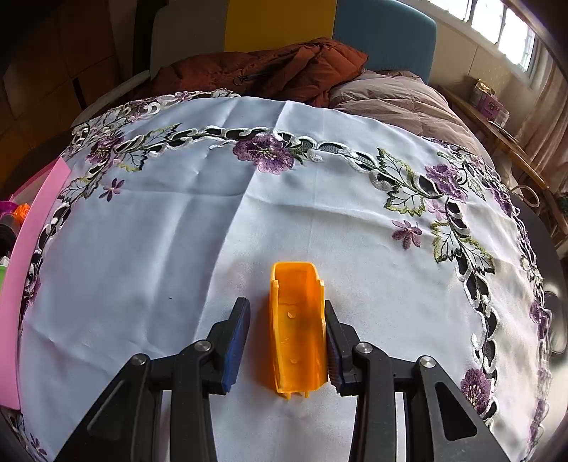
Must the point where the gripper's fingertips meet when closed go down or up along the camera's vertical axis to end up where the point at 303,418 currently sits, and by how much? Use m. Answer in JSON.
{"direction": "down", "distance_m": 0.052}

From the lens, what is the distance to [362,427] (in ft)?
0.136

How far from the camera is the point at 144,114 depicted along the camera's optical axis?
240 millimetres

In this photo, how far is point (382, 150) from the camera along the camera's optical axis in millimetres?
207

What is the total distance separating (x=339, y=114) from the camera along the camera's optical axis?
0.246m

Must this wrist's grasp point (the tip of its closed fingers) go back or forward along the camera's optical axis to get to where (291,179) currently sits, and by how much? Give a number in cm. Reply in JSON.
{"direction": "forward", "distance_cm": 4.1}

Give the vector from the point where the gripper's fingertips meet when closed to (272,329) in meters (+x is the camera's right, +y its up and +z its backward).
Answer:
(-0.006, -0.001, 0.033)

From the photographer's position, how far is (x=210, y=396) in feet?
0.295

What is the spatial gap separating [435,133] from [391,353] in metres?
0.392

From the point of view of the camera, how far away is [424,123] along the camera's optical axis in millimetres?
294

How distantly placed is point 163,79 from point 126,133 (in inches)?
16.21

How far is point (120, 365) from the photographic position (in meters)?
0.089

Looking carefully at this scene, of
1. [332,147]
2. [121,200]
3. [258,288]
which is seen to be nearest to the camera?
[258,288]

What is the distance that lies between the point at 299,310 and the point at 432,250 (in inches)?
4.86

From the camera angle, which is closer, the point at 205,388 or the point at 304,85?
the point at 205,388

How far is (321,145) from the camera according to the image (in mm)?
199

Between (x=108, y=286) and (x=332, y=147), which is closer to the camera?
(x=108, y=286)

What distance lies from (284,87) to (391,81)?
26.2 cm

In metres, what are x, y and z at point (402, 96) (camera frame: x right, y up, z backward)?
(0.245, 0.312, -0.316)

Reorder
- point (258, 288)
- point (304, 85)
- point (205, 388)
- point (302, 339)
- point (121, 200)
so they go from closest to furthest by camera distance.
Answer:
point (205, 388), point (302, 339), point (258, 288), point (121, 200), point (304, 85)

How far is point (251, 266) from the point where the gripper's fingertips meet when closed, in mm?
33

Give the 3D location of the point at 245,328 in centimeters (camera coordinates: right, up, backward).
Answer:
(-1.9, -4.1, -10.5)

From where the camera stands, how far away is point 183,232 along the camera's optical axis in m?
0.138

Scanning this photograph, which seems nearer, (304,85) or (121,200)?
(121,200)

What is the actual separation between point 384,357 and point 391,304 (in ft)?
0.209

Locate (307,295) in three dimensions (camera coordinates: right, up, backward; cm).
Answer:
(1.2, -2.3, -10.7)

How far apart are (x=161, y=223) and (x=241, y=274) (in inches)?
2.90
